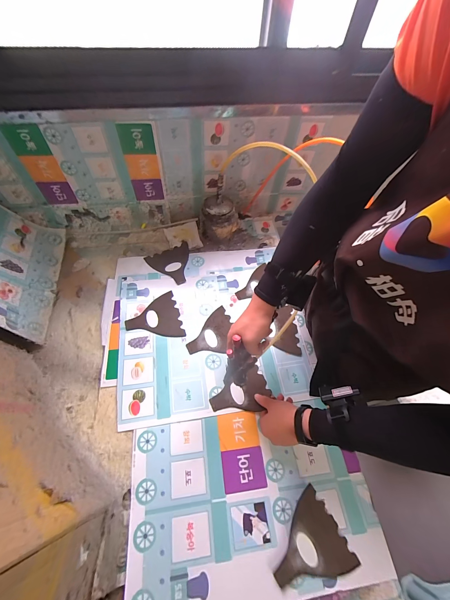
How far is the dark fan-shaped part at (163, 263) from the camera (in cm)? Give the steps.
Opposite edges: (145, 262), (188, 245)
Physical size ≈ 13.6 cm
Size in pixels = sqrt((188 - 145)^2 + (262 - 245)^2) = 46 px
Focal length ≈ 240 px
Distance from the camera = focal length * physical size / size in pixels = 240 * 13.6 / 46 = 71.0 cm
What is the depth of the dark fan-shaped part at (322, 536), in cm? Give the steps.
Opposite edges: (307, 484), (357, 568)
Physical size ≈ 17.1 cm
Size in pixels = sqrt((357 - 307)^2 + (568 - 484)^2) = 98 px
Distance from the camera = focal length * physical size / size in pixels = 240 * 17.1 / 98 = 41.9 cm
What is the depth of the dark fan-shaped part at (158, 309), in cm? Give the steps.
Opposite edges: (124, 322), (182, 322)
Physical size ≈ 14.9 cm
Size in pixels = 182 - 124 = 58 px
Distance from the camera = focal length * physical size / size in pixels = 240 * 14.9 / 58 = 61.7 cm
